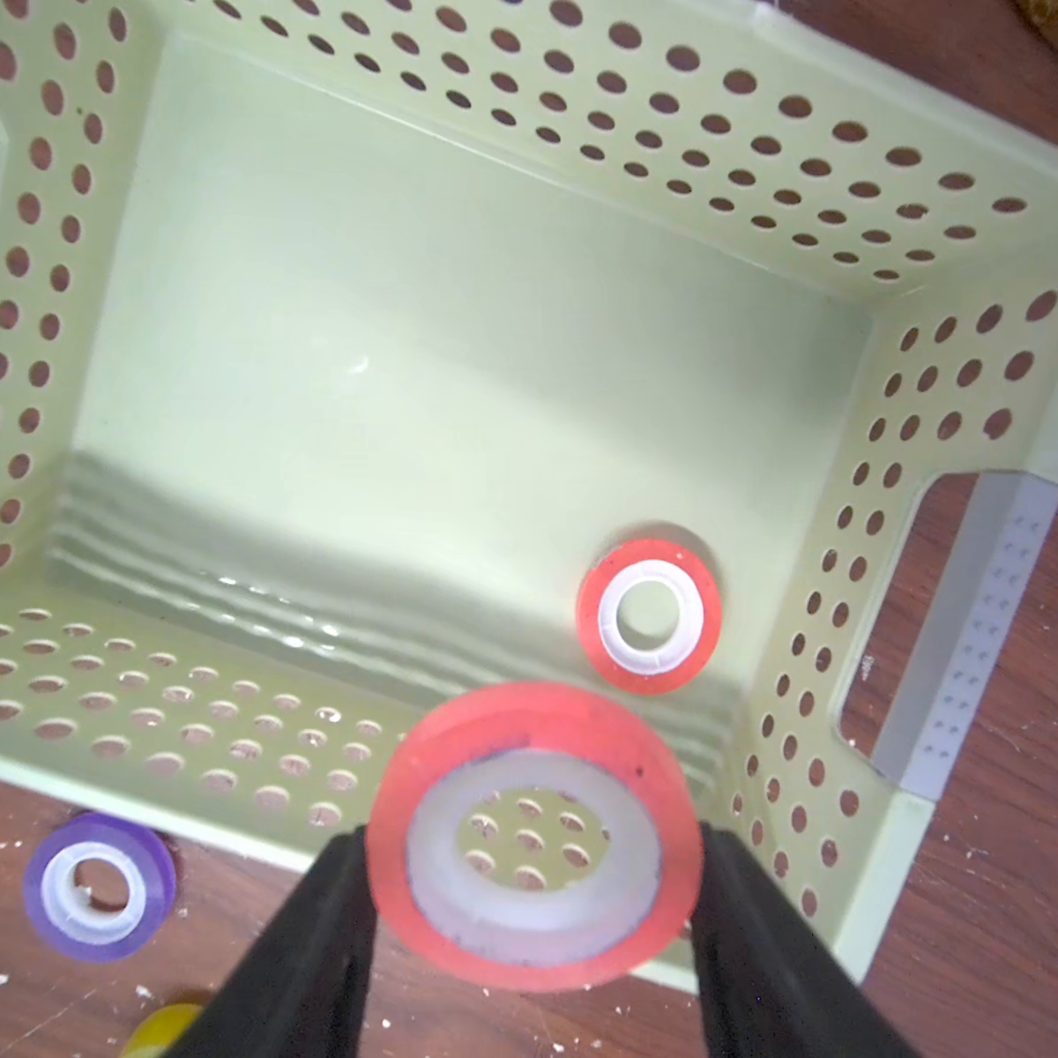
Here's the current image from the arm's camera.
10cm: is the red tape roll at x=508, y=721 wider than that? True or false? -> false
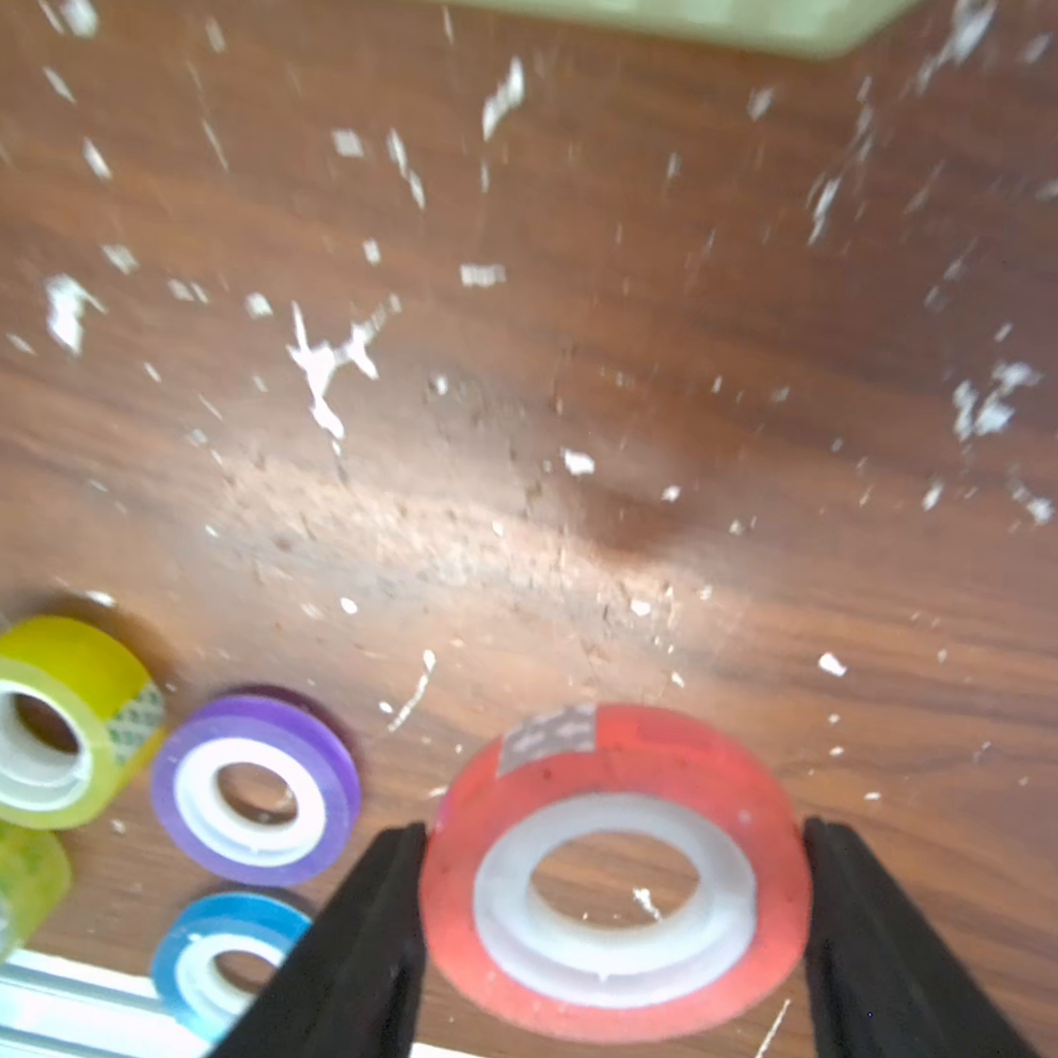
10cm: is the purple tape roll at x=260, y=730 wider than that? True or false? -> false
